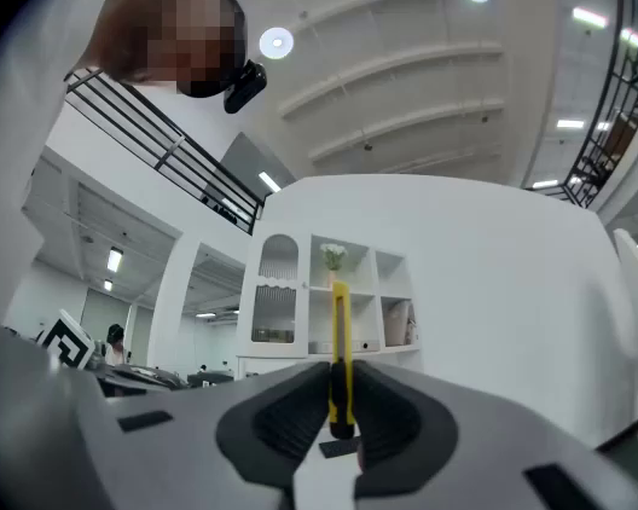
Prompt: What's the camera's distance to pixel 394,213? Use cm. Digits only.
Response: 161

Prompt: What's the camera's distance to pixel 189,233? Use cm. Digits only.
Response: 182

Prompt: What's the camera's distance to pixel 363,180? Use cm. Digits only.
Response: 212

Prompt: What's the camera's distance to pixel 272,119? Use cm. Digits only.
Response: 401

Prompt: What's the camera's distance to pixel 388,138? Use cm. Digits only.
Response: 414

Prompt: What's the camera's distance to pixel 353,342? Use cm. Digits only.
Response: 81

